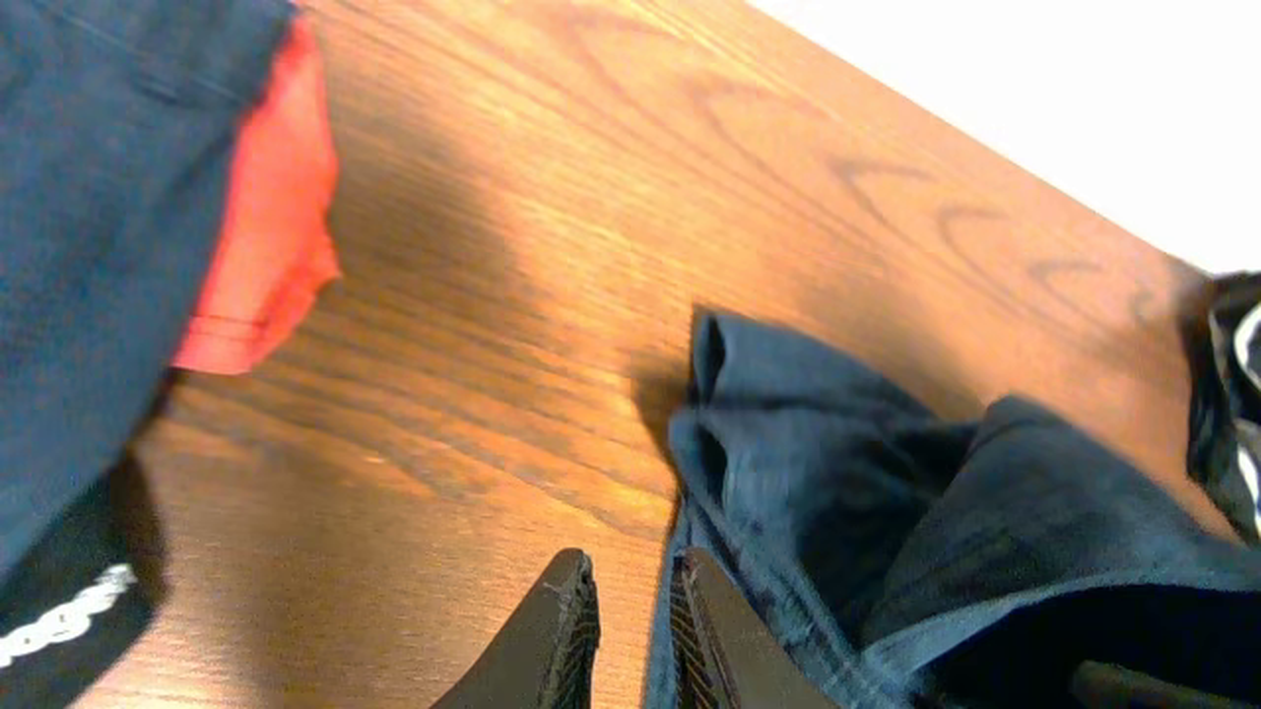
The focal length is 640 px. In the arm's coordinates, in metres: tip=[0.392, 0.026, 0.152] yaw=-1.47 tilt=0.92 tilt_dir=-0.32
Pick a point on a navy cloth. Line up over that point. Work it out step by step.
Navy cloth: pixel (956, 558)
Where the gripper would land: (421, 586)
Offset right in the picture ≈ 0.169 m
Offset up in the picture ≈ 0.011 m
Picture right, in the arm's axes = (cos(yaw), sin(yaw)) = (cos(-1.47), sin(-1.47)) = (0.101, -0.995)
Picture up, in the arm's axes = (-sin(yaw), cos(yaw)) = (0.995, 0.101)
Move = offset right × picture right + offset up × picture up = 0.169 × (0.101, -0.995) + 0.011 × (0.995, 0.101) = (0.028, -0.167) m
Goal = tip + move = (0.392, 0.026) + (0.028, -0.167) = (0.420, -0.141) m
Length of the move = √(0.028² + (-0.167)²) = 0.169 m
Lined up already (within 0.02 m)? 0.169 ≥ 0.02, so no
